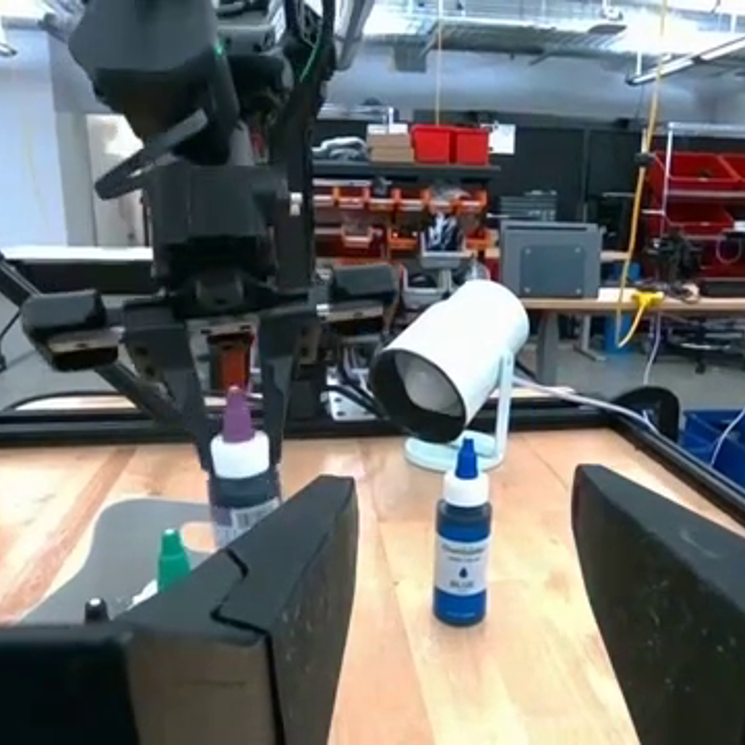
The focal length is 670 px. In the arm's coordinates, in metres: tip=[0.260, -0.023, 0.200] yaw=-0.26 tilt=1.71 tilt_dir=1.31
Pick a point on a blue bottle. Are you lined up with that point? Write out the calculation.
Blue bottle: pixel (458, 543)
Going straight down, the gripper lands: below the image
Error right in the image ≈ 0.023 m
Error up in the image ≈ 0.257 m
Image right, in the arm's axes = (cos(yaw), sin(yaw)) = (cos(-0.26), sin(-0.26)) = (0.966, -0.257)
Image up, in the arm's axes = (-sin(yaw), cos(yaw)) = (0.257, 0.966)
Move = error right × image right + error up × image up = 0.023 × (0.966, -0.257) + 0.257 × (0.257, 0.966) = (0.088, 0.242) m
Goal = tip + move = (0.260, -0.023) + (0.088, 0.242) = (0.348, 0.219) m
Distance to move = √(0.088² + 0.242²) = 0.258 m
Lined up (within 0.02 m)? 0.258 ≥ 0.02, so no
